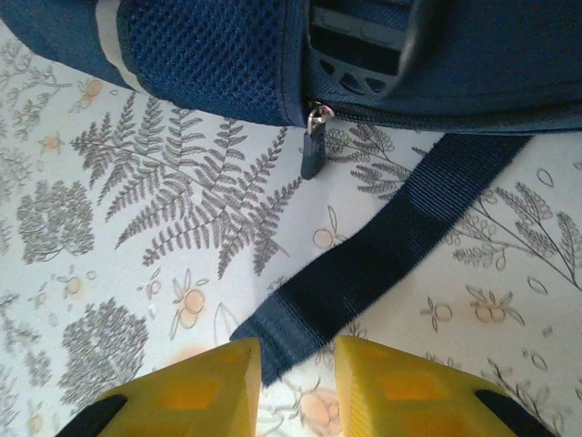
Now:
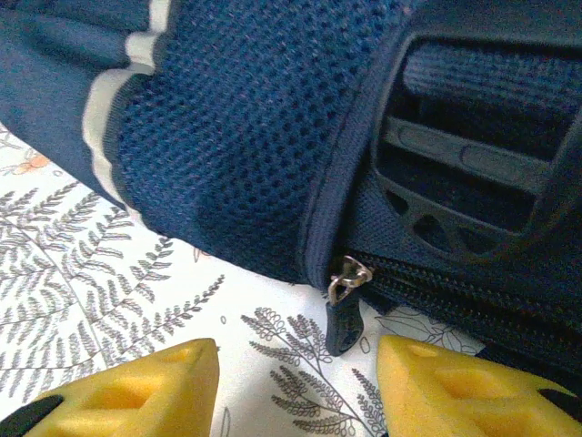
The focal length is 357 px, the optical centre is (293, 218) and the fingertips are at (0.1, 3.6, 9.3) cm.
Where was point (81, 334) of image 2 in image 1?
[208, 198]
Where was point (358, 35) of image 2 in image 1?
out of view
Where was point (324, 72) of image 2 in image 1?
out of view
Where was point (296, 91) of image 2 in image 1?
out of view
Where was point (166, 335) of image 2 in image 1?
[265, 177]
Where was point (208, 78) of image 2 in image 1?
out of view
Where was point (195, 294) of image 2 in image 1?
[272, 141]
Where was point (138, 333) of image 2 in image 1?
[245, 183]
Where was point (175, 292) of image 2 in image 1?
[257, 145]
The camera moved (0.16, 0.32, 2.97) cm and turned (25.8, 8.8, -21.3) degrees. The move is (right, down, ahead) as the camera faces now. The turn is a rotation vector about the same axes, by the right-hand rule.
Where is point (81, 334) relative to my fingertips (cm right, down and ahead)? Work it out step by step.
Match in image 1: (208, 198)
Lens distortion: small
With the camera's turn undone = (208, 198) rotated by (-25.8, -8.8, 21.3) degrees = (124, 320)
Disparity in x = 124 - 81 = 43 px
Pixels from centre = 124 - 293 = -169 px
Depth = (focal length * move right - pixels from centre * move ahead) / disparity = (357 * 0.16 - (-169) * 2.97) / 43 = (57.12 - (-501.93)) / 43 = 559.05 / 43 = 13.0 cm
Right of the camera: about -7.9 cm
Down from the camera: about 4.3 cm
From the fingertips = (right, down, depth) - fingertips = (-7.9, 4.3, 13.0) - (0.1, 3.6, 9.3) = (-8.0, 0.7, 3.7) cm
Between the fingers? no
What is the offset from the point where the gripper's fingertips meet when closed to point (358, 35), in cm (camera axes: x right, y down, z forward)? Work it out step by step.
Match in image 1: out of view, so can't triangulate
Depth by eye: about 7.4 cm
Right of the camera = (x - centre x) * depth / focal length = (358 - 293) * 7.4 / 357 = 1.3 cm
Down from the camera = (y - centre y) * depth / focal length = (35 - 218) * 7.4 / 357 = -3.8 cm
From the fingertips = (right, down, depth) - fingertips = (1.3, -3.8, 7.4) - (0.1, 3.6, 9.3) = (1.2, -7.4, -1.9) cm
Between the fingers? no
